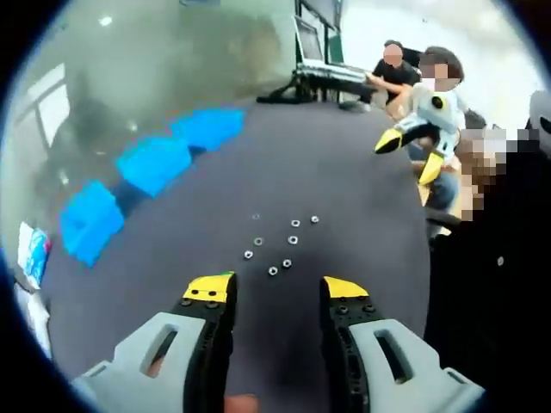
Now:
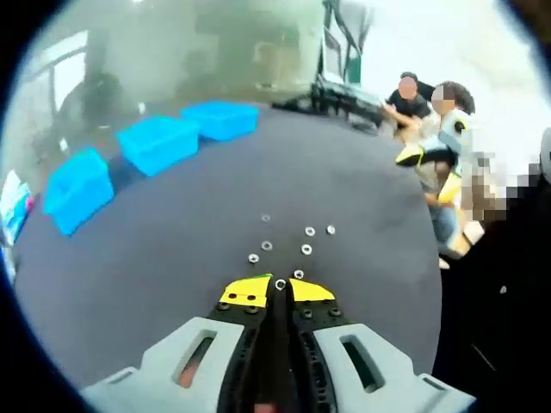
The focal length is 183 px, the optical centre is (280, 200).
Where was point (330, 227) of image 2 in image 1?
[314, 217]
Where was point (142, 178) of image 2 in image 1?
[147, 199]
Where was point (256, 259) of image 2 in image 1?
[250, 255]
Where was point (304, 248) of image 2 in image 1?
[290, 239]
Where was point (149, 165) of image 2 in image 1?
[151, 185]
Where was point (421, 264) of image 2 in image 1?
[407, 242]
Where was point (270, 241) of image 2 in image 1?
[261, 237]
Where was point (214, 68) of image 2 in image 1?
[195, 75]
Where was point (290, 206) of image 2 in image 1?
[278, 202]
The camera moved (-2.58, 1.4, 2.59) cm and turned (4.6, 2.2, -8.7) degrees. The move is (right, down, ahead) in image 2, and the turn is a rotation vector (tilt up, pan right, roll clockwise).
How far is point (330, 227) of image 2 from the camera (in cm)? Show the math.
In image 1: (314, 217)
Lens distortion: small
Without the rotation = (314, 217) rotated by (-4.6, -2.2, 8.7) degrees = (303, 236)
Parallax in x = 303 − 330 = -27 px
Pixels from centre = 303 − 280 = 23 px
Depth = (focal length × move right − pixels from centre × move ahead) / parallax = (183 × (-2.58) − 23 × 2.59) / (-27) = (-472.14 − 59.57) / (-27) = -531.71 / (-27) = 19.7 cm
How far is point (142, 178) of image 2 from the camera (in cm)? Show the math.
In image 1: (147, 199)
Lens distortion: too large to triangulate
Depth ≈ 22.4 cm
